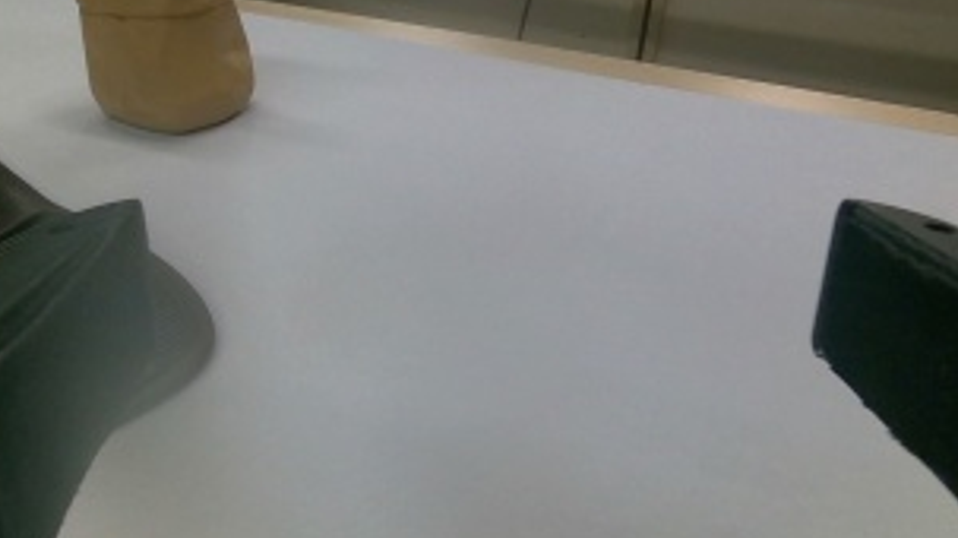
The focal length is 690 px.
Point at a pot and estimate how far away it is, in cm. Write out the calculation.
Location: (165, 39)
Edges: (84, 34), (237, 8)
Apparent span = sqrt((237 - 84)**2 + (34 - 8)**2) = 155 px
True span ~ 7.4 cm
Depth = focal length * true span / apparent span = 690 * 7.4 / 155 = 32.9 cm
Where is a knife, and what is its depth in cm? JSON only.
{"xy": [4, 204], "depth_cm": 26.1}
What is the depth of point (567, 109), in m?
0.378
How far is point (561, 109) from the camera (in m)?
0.378
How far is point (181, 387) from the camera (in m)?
0.199
